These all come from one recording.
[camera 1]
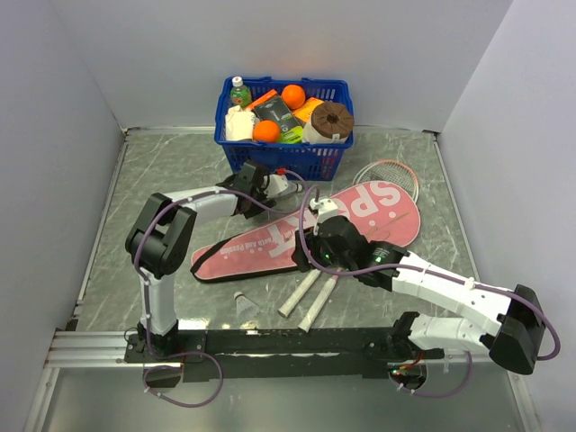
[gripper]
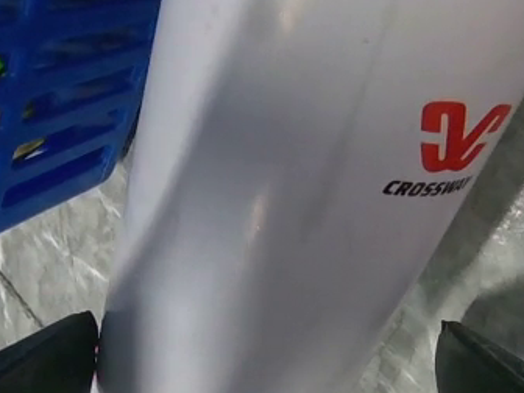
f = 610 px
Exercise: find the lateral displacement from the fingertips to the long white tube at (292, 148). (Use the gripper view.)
right by 0.6 cm
